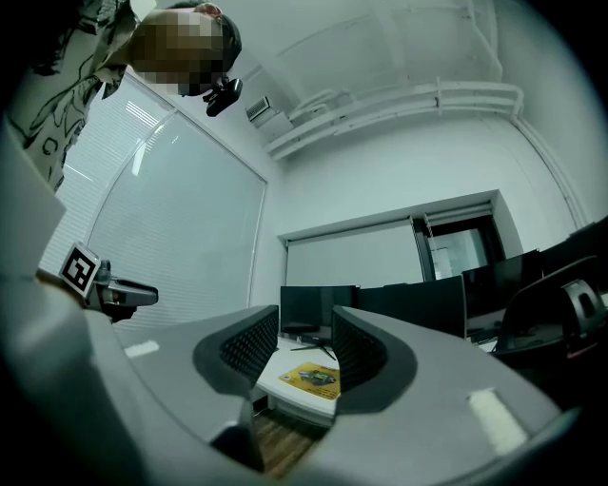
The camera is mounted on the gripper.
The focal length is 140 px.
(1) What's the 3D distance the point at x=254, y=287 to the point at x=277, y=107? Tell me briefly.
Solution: roughly 80.6 inches
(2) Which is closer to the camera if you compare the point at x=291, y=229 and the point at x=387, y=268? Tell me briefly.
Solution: Closer: the point at x=387, y=268
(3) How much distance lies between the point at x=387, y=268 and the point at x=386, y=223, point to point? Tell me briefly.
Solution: About 15.7 inches.
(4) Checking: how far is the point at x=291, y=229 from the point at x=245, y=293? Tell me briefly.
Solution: approx 29.8 inches
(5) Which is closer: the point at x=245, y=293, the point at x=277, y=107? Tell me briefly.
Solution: The point at x=245, y=293, I think.
